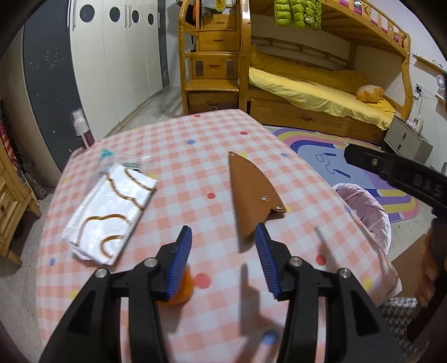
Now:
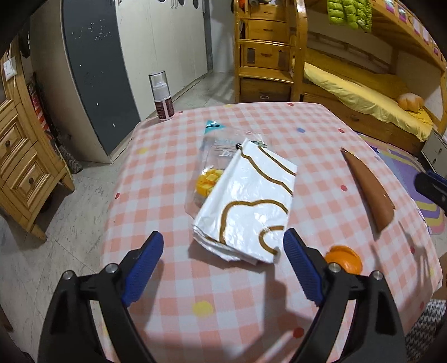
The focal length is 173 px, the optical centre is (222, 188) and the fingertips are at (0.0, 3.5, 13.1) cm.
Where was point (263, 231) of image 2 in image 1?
[105, 239]
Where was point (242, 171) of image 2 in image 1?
[103, 192]
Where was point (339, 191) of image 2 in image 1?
[203, 200]
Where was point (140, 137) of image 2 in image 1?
[67, 168]
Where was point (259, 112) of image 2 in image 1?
[160, 131]
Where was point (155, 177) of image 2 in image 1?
[66, 201]
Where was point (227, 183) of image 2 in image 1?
[89, 203]
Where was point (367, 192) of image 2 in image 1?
[237, 198]
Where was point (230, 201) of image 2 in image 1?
[88, 216]
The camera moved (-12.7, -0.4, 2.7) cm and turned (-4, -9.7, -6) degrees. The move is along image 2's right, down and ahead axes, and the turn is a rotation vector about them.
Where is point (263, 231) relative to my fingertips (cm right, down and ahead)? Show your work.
Same point in image 1: (105, 239)
Lens distortion: too large to triangulate
Depth ~ 12.8 cm
Right of the camera = (x - centre x) * depth / focal length = (263 - 222) * 12.8 / 173 = 3.0 cm
Down from the camera = (y - centre y) * depth / focal length = (231 - 188) * 12.8 / 173 = 3.2 cm
Offset = (right, down, depth) - fingertips = (3.0, 3.2, 12.8) - (0.0, 3.5, 13.1) = (3.0, -0.3, -0.3) cm
Would the fingertips close on that exact spot? maybe
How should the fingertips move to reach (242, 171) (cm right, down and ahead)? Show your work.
Same point in image 1: (103, 192)
Lens distortion: too large to triangulate
Depth ~ 15.8 cm
Right of the camera = (x - centre x) * depth / focal length = (242 - 222) * 15.8 / 173 = 1.8 cm
Down from the camera = (y - centre y) * depth / focal length = (171 - 188) * 15.8 / 173 = -1.6 cm
Offset = (right, down, depth) - fingertips = (1.8, -1.6, 15.8) - (0.0, 3.5, 13.1) = (1.8, -5.1, 2.7) cm
Would the fingertips close on that exact spot? no
